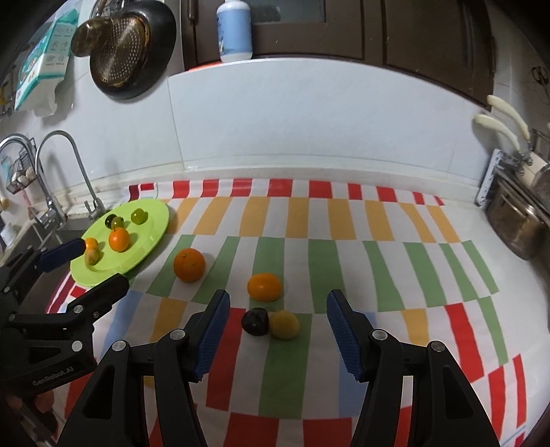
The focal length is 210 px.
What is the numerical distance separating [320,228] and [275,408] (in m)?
0.244

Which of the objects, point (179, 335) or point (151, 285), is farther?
point (151, 285)

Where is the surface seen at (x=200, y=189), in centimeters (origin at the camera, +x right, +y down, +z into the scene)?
(-15.7, -9.5, 40.0)

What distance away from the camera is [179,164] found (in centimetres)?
39.7

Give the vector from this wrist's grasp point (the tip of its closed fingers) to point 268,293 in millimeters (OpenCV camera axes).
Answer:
(-11, 21, 80)

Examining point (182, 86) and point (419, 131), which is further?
point (419, 131)

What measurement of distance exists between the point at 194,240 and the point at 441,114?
513 millimetres

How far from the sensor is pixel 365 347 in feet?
0.225

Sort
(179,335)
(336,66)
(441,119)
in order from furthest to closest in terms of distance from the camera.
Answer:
(441,119), (336,66), (179,335)

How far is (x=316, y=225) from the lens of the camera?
0.315 metres

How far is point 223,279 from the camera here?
0.807ft

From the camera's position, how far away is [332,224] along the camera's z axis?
317 mm

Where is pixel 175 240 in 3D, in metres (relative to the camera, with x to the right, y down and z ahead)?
(-0.159, 0.006, 0.300)

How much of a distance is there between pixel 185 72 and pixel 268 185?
0.920ft

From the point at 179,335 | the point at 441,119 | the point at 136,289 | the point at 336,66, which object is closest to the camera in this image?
the point at 179,335

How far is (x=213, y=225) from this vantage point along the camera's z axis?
1.061 feet

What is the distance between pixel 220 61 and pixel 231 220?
0.321 m

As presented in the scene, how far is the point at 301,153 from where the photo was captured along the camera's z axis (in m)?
0.374

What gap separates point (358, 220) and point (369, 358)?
28.5 cm

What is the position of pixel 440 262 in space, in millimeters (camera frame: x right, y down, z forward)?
(241, 38, 246)

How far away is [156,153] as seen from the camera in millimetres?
378

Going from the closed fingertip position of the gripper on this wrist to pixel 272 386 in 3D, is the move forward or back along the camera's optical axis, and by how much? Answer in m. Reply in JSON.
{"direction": "forward", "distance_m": 0.024}

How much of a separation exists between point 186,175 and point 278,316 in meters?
0.347

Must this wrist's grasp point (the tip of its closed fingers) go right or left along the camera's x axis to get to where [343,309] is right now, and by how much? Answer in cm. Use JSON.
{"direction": "right", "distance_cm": 3.0}

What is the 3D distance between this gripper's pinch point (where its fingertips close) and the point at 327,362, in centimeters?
9.9

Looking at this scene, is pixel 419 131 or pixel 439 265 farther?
pixel 419 131

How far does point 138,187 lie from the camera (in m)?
0.408
